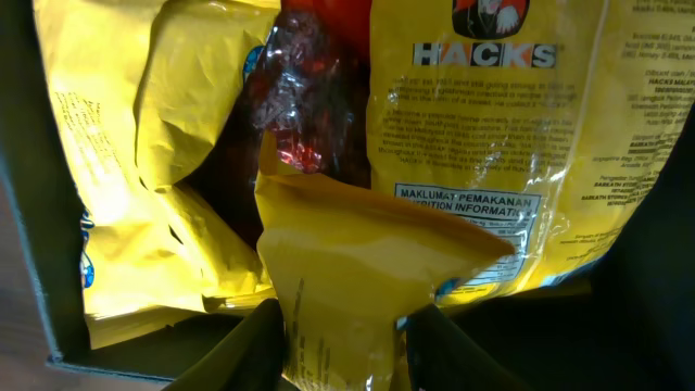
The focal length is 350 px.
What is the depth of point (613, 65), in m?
0.087
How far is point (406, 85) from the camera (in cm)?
9.3
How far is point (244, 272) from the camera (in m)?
0.105
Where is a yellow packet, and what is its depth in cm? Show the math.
Location: (532, 99)
Edge pixels: (368, 152), (669, 152)
Span in pixels = 669 - 368 = 301 px
Real span ≈ 8.3 cm
Depth = focal length · real span / span in pixels = 350 · 8.3 / 301 = 9.7 cm
